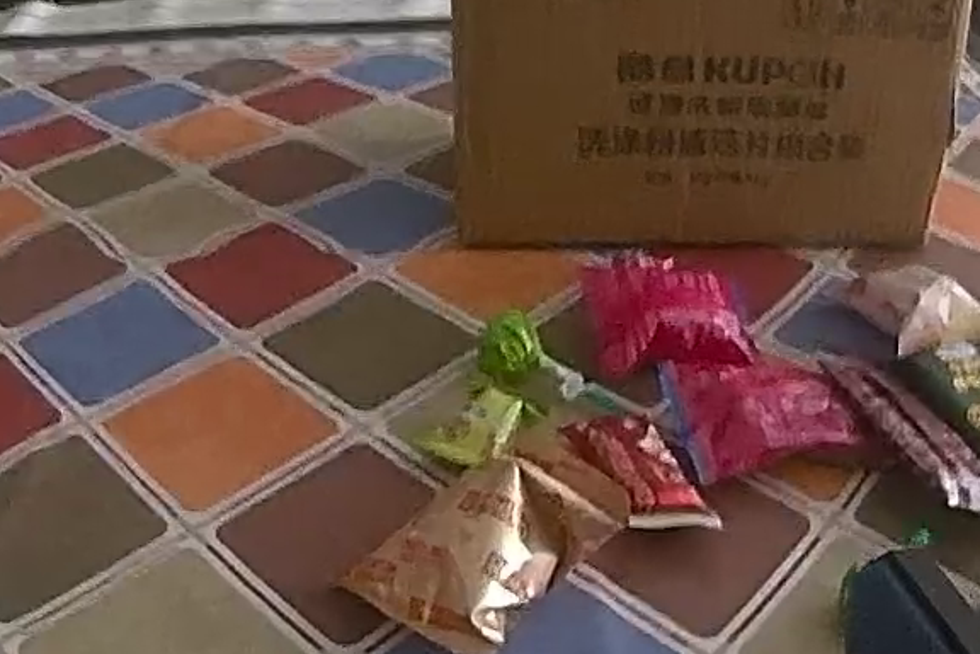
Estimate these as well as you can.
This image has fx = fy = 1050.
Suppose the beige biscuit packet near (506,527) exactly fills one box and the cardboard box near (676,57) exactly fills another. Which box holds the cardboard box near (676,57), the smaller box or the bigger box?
the bigger box
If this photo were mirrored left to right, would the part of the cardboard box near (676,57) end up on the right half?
no
